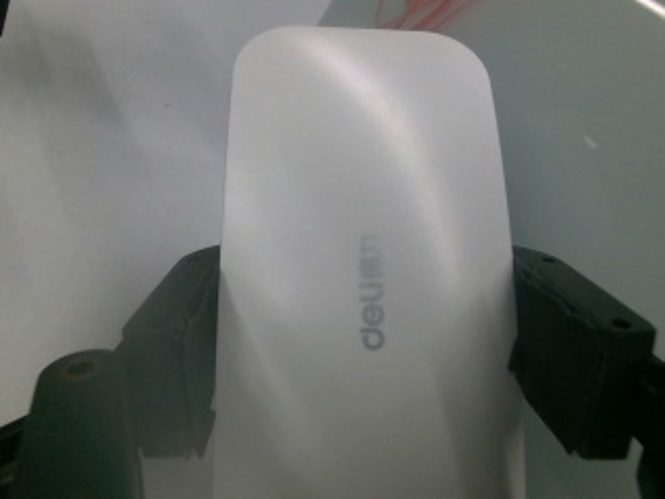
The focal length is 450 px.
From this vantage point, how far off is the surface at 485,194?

The surface at 485,194 appears at a camera distance of 9.0 centimetres.

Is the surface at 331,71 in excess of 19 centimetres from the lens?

no

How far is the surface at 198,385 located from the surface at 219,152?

The straight-line distance between the surface at 198,385 and the surface at 219,152 is 20.2 centimetres.

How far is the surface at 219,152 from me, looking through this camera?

In this image, the depth of the surface at 219,152 is roughly 25.7 centimetres.

